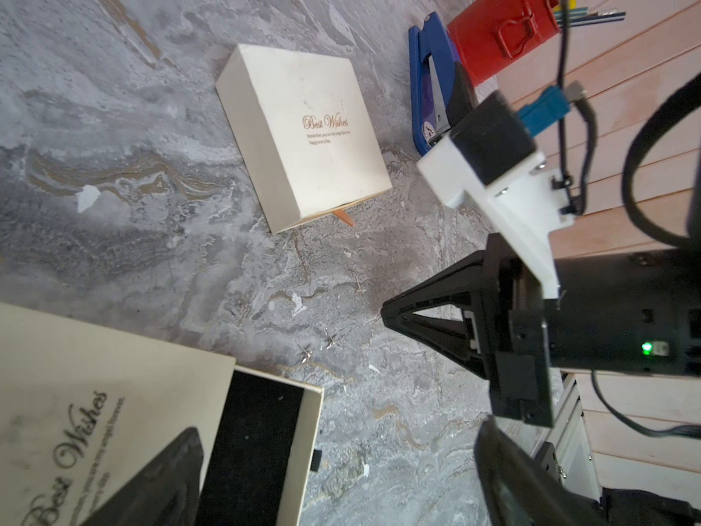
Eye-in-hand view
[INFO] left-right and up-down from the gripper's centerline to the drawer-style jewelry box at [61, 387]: left: 3 inches; up: 1 inch
